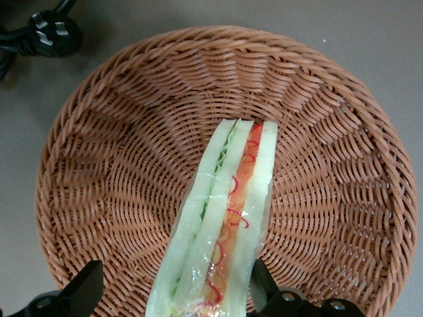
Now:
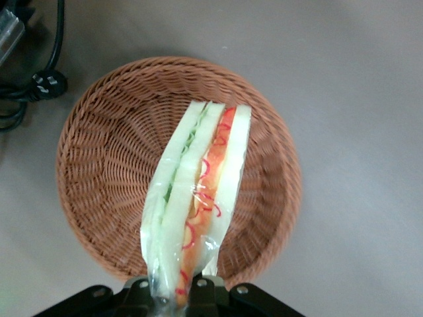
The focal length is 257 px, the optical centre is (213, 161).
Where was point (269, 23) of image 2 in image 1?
[396, 19]
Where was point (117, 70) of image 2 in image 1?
[173, 35]
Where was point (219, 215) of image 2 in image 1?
moved
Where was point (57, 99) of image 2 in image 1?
[61, 59]
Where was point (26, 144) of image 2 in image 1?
[1, 113]
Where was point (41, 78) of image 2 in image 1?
[46, 23]
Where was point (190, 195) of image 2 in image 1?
moved
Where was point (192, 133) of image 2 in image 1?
moved
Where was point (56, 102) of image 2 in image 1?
[59, 64]
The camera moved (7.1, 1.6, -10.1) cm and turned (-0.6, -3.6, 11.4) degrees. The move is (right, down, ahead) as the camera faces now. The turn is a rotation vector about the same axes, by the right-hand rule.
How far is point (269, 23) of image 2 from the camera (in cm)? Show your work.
Match in image 1: (396, 19)
Lens distortion: small
Corrected for the turn = (396, 19) rotated by (0.6, 3.6, -11.4) degrees = (388, -28)
Disparity in x = 388 − 269 = 119 px
Pixels from centre = 388 − 213 = 175 px
Depth = (focal length × move right − pixels from centre × move ahead) ÷ disparity = (257 × 7.1 − 175 × (-10.1)) ÷ 119 = (1824.7 − (-1767.5)) ÷ 119 = 3592.2 ÷ 119 = 30.2 cm
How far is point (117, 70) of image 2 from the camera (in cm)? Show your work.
Match in image 1: (173, 35)
Lens distortion: small
Corrected for the turn = (173, 35) rotated by (0.6, 3.6, -11.4) degrees = (165, 42)
Disparity in x = 165 − 117 = 48 px
Pixels from centre = 165 − 213 = -48 px
Depth = (focal length × move right − pixels from centre × move ahead) ÷ disparity = (257 × 7.1 − (-48) × (-10.1)) ÷ 48 = (1824.7 − 484.8) ÷ 48 = 1339.9 ÷ 48 = 27.9 cm
